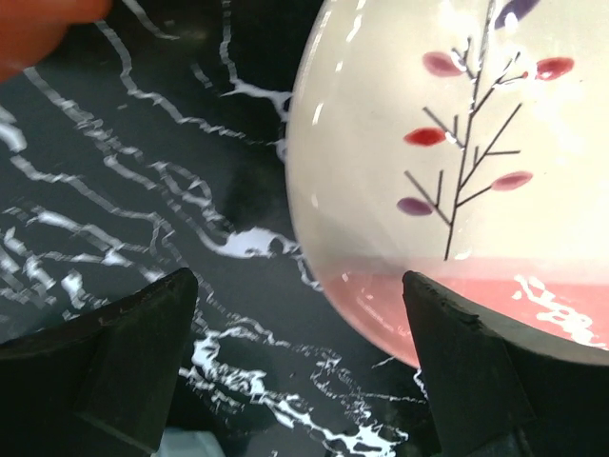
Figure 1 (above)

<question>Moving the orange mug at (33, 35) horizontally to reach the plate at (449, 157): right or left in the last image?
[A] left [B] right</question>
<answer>[B] right</answer>
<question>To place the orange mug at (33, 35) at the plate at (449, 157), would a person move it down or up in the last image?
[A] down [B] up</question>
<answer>[A] down</answer>
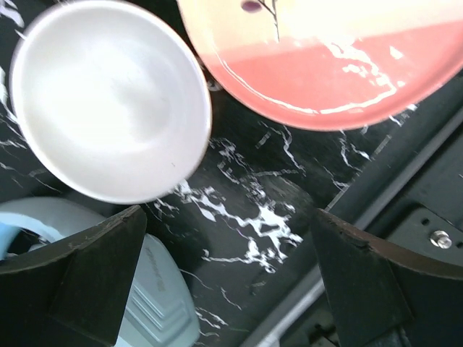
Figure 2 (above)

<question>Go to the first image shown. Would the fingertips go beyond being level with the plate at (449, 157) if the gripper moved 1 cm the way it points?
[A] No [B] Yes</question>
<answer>[A] No</answer>
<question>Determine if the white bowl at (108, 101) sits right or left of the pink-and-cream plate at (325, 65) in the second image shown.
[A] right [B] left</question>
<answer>[B] left</answer>
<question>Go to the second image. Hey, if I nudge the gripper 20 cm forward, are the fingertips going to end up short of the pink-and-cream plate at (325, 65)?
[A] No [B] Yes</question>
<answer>[A] No</answer>
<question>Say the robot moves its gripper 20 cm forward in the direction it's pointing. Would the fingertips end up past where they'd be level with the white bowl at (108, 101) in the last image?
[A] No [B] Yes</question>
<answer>[B] Yes</answer>
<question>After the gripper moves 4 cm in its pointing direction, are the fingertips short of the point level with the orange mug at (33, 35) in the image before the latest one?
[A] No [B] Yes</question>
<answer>[A] No</answer>
